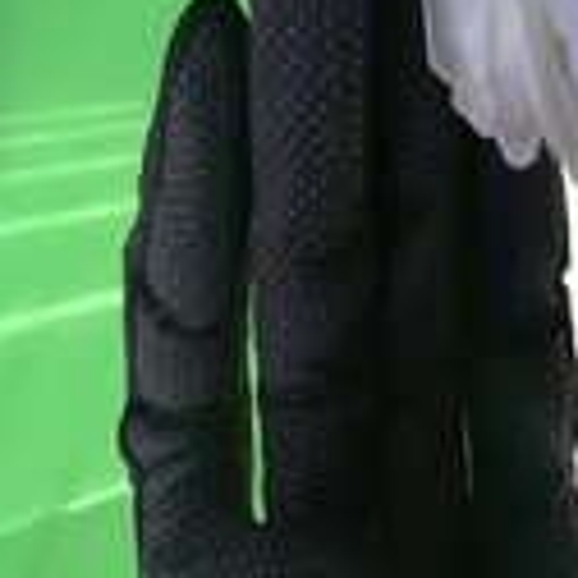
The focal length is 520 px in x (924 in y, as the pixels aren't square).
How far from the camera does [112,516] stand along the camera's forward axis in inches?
47.49

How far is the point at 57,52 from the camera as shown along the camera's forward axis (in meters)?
1.027

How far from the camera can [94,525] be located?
119.4cm

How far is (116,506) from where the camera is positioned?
1209 millimetres

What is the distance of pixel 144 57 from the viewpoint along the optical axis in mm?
1075

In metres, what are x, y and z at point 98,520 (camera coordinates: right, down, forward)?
(-0.400, 0.278, 1.198)

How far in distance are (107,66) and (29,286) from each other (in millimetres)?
280

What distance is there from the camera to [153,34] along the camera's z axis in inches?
42.19

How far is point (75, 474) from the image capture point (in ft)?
3.809

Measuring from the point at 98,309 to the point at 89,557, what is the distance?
313mm

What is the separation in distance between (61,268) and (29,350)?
107 millimetres

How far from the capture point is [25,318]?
3.547 ft

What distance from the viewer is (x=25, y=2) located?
3.283 ft

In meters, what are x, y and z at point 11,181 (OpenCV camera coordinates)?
(-0.507, -0.115, 1.040)

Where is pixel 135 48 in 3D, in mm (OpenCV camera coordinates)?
(-298, -269, 1067)
